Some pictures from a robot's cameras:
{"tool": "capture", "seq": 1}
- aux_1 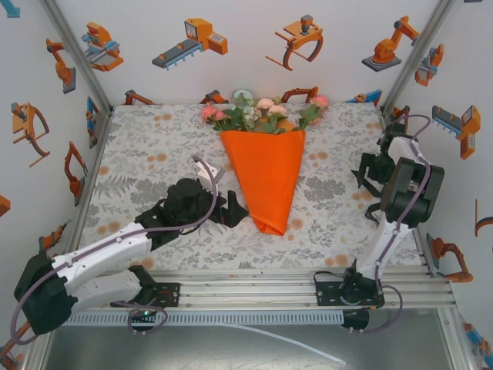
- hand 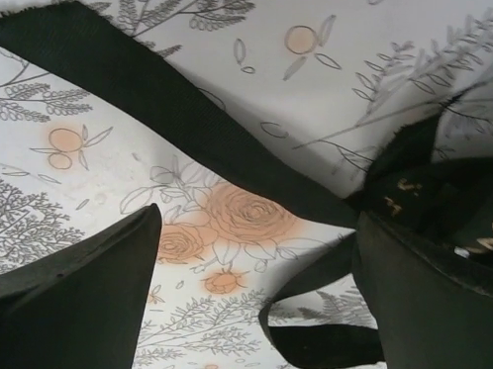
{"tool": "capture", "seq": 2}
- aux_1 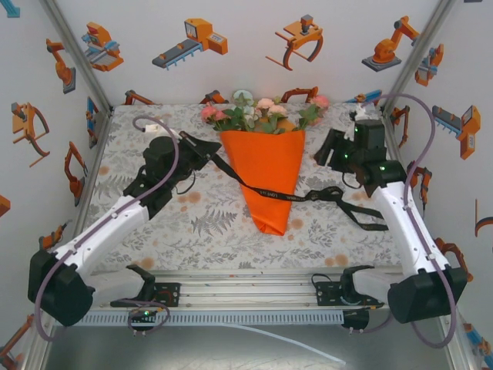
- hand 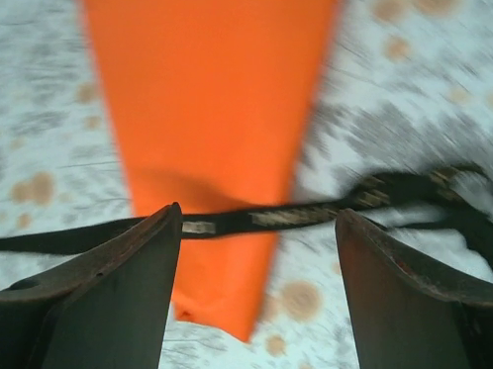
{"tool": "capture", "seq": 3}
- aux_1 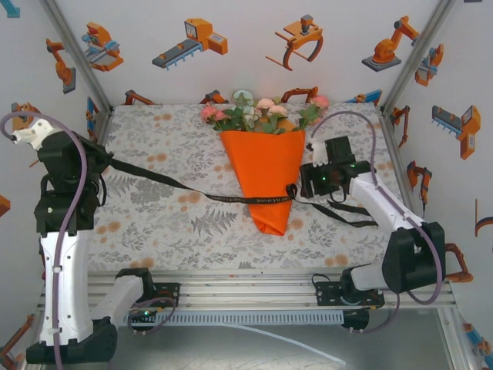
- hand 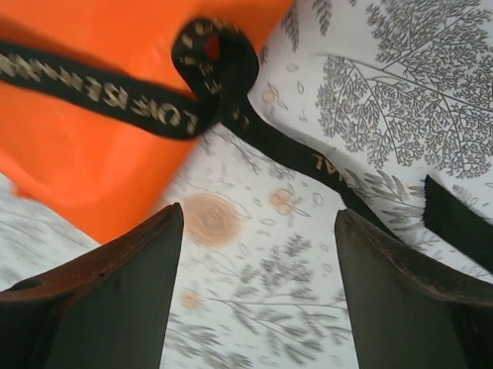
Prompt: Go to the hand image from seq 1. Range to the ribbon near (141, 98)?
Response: 0.127 m

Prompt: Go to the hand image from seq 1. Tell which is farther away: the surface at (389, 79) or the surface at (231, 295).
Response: the surface at (231, 295)

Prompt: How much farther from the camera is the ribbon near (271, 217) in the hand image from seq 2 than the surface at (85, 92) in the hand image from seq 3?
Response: 0.147 m

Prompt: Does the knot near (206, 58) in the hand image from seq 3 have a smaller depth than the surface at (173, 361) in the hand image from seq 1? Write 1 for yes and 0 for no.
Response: 1

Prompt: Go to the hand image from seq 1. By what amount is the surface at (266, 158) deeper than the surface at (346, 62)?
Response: 0.025 m

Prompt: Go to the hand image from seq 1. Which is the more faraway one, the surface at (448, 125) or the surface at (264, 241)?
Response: the surface at (264, 241)

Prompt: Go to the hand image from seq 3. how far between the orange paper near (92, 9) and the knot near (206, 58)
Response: 0.067 m

